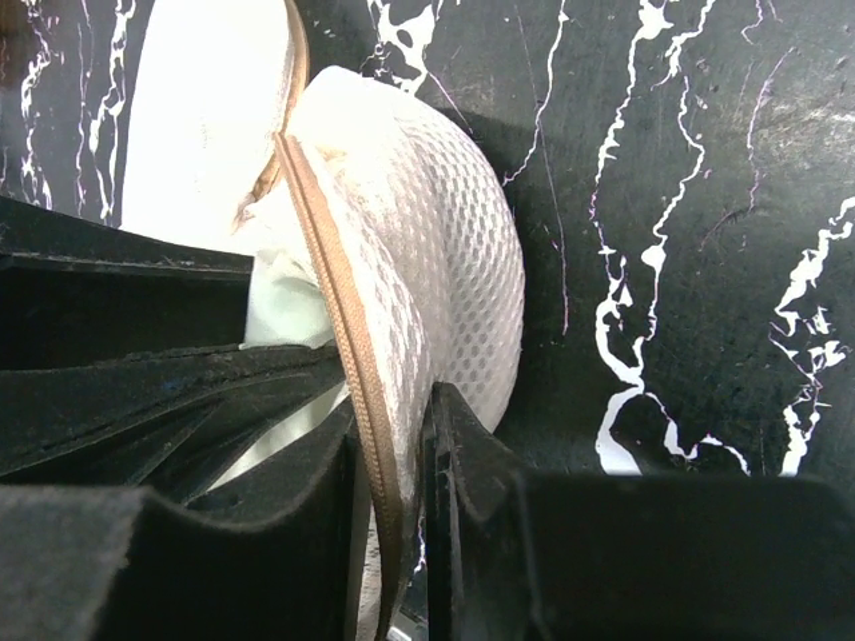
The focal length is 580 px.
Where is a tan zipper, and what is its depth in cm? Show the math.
Position in the image: (322, 234)
Edge pixels: (306, 161), (397, 595)
Apparent size = √((397 - 306)² + (595 - 161)²) = 443 px
Physical size ≈ 9.7 cm
Depth = focal length · physical size / apparent size = 580 · 9.7 / 443 = 12.7 cm
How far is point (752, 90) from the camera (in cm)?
15.7
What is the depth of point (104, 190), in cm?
37.2
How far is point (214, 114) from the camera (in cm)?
24.9
